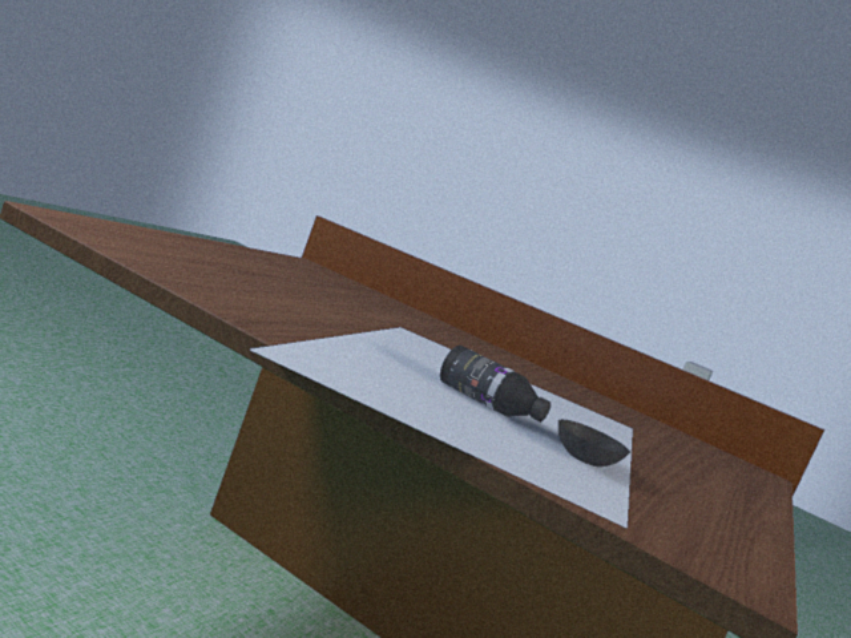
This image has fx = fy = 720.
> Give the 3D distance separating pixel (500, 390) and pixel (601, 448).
15 cm.
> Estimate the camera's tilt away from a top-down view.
82 deg.
